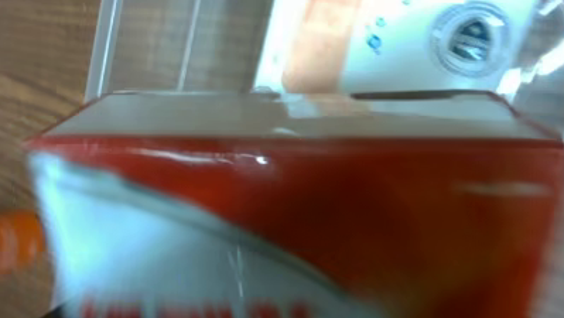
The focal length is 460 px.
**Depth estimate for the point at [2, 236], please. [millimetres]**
219mm

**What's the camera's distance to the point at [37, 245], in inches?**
9.3in

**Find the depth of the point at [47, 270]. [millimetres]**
239mm

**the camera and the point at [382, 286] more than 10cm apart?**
No

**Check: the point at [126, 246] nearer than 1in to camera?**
No

